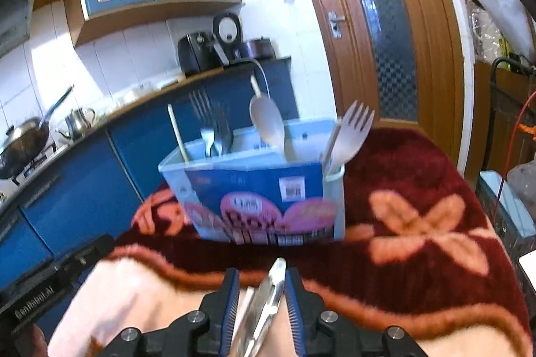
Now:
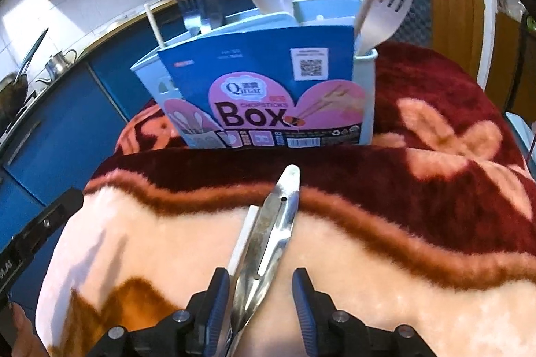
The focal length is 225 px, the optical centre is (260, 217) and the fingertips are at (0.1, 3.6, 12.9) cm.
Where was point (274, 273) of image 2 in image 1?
[265, 336]
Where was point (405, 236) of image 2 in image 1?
[362, 308]
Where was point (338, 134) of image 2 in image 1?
[316, 234]
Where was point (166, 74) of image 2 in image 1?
[187, 182]
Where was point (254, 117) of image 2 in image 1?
[253, 223]
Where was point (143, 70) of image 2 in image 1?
[169, 174]
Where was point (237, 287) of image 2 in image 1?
[238, 345]
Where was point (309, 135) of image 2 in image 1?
[294, 236]
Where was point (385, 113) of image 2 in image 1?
[359, 208]
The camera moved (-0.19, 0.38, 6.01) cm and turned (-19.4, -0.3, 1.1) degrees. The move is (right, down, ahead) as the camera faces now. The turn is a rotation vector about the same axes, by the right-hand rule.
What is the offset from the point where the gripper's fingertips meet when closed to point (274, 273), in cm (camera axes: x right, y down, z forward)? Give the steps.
In image 1: (265, 336)
Lens distortion: too large to triangulate
Depth ≈ 12.7 cm
Right of the camera = (x - centre x) * depth / focal length = (274 - 260) * 12.7 / 225 = 0.8 cm
Down from the camera = (y - centre y) * depth / focal length = (273 - 217) * 12.7 / 225 = 3.2 cm
From the fingertips = (right, down, depth) - fingertips = (0.8, 3.2, 12.7) - (0.1, 3.6, 12.9) = (0.7, -0.4, -0.2) cm
Would the fingertips close on that exact spot? yes
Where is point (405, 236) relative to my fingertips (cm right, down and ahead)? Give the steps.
In image 1: (362, 308)
Lens distortion: too large to triangulate
Depth ≈ 11.5 cm
Right of the camera ≈ 8.7 cm
Down from the camera ≈ 1.1 cm
From the fingertips = (right, down, depth) - fingertips = (8.7, 1.1, 11.5) - (0.1, 3.6, 12.9) = (8.6, -2.5, -1.4) cm
Would the fingertips close on that exact spot? no
